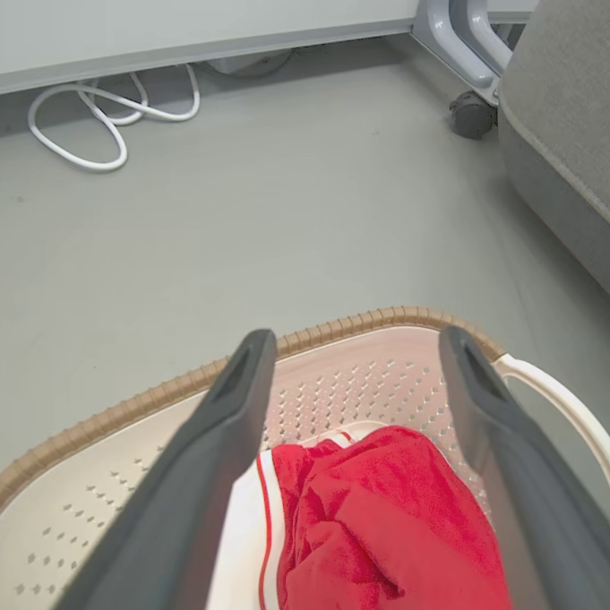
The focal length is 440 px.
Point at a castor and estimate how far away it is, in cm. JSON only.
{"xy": [470, 115], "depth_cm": 60.5}
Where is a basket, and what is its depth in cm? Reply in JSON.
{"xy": [94, 426], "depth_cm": 19.8}
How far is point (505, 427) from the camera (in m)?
0.071
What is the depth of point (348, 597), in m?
0.219
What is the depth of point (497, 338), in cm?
45.7
